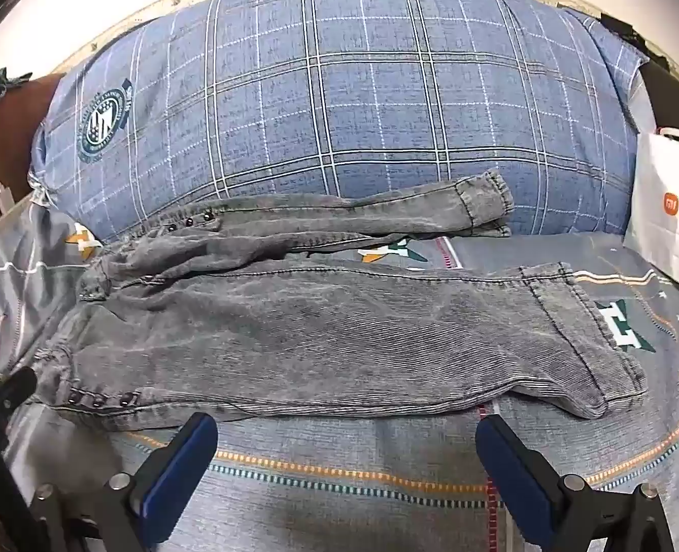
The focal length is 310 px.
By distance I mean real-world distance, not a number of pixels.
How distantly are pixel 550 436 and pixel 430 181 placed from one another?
0.381 metres

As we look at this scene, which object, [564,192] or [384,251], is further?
[564,192]

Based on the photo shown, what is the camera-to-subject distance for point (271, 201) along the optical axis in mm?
464

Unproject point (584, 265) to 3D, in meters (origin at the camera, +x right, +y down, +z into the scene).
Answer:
(0.283, -0.024, 0.282)

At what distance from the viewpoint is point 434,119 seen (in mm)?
407

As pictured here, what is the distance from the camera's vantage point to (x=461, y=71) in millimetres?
381

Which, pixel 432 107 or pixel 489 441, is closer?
pixel 489 441

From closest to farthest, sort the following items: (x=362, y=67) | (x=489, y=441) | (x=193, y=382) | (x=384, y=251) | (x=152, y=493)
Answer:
(x=152, y=493), (x=489, y=441), (x=193, y=382), (x=384, y=251), (x=362, y=67)

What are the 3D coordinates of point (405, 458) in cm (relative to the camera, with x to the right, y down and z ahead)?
(3.9, 10.5, 15.5)

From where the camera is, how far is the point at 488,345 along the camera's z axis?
212mm

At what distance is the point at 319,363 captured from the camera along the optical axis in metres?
0.215

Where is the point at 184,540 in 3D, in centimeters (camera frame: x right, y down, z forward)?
(-9.5, 15.2, 11.8)

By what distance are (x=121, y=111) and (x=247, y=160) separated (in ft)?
0.957

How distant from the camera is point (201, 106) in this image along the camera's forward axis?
1.352 ft

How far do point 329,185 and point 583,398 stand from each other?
41.0 cm

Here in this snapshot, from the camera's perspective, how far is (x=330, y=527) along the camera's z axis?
12.7cm

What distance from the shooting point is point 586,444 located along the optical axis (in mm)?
135

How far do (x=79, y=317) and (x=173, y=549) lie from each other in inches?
9.64

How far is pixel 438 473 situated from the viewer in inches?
5.70

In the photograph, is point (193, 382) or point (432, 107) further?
point (432, 107)

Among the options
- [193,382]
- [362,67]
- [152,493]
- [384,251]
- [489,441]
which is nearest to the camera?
[152,493]

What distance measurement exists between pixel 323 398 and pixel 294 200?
1.112ft

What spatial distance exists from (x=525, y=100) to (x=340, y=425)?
1.722ft
